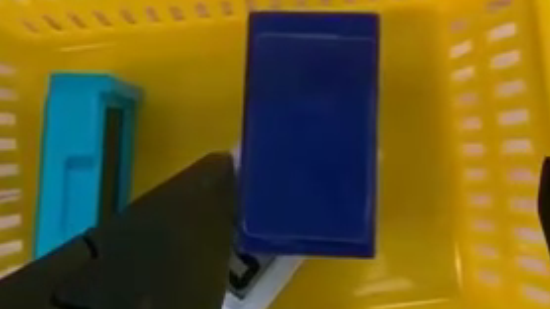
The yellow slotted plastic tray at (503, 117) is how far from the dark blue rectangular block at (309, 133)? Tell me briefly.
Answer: About 2.0 inches apart.
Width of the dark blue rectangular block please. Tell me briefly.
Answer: 1.3 inches wide.
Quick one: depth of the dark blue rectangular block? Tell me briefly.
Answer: Somewhere near 6.0 inches.
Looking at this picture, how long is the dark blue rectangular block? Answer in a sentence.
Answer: It comes to about 2.3 inches.
